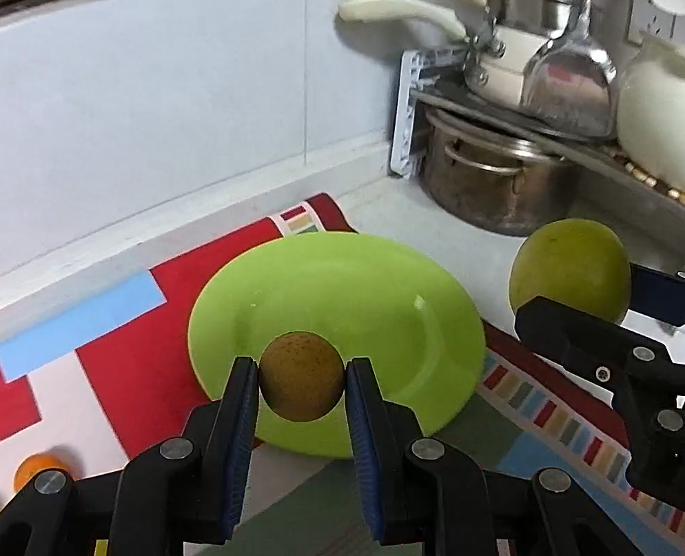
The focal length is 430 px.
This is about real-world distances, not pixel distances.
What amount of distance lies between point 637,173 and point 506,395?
0.782ft

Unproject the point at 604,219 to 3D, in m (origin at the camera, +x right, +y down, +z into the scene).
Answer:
(0.367, -0.077, 0.505)

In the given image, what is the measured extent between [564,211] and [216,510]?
49.7cm

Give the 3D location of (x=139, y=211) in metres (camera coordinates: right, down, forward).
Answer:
(-0.174, -0.057, 0.332)

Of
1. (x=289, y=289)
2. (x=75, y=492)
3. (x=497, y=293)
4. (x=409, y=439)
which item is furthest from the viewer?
(x=497, y=293)

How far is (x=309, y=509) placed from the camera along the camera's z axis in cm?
22.0

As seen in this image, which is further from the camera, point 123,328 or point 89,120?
point 123,328

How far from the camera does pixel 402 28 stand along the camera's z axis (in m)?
0.437

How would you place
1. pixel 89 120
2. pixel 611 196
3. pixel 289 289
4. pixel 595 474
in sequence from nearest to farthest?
1. pixel 595 474
2. pixel 89 120
3. pixel 289 289
4. pixel 611 196

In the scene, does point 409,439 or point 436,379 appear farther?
point 436,379

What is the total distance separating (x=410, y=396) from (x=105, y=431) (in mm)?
208

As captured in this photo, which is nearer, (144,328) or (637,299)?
(637,299)

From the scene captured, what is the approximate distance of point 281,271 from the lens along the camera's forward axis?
361 millimetres

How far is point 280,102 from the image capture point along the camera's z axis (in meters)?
0.381

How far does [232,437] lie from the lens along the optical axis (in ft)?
0.262

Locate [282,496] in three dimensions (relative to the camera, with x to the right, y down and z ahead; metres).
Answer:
(-0.033, 0.129, 0.225)

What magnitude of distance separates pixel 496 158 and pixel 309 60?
21.0cm

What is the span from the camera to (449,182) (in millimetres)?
450

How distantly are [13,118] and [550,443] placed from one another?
0.440 metres

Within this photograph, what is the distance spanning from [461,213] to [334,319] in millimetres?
214

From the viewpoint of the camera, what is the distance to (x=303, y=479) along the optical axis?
0.235 m

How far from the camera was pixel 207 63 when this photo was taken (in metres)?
0.304

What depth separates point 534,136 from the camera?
1.197 feet
